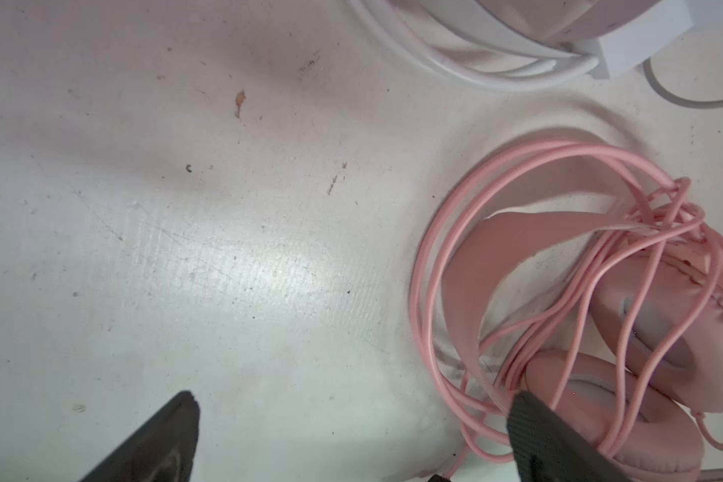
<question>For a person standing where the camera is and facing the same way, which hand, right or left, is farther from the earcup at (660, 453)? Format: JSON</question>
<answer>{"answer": "left"}</answer>
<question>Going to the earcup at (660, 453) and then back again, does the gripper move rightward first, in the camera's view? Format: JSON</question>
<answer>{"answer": "yes"}</answer>
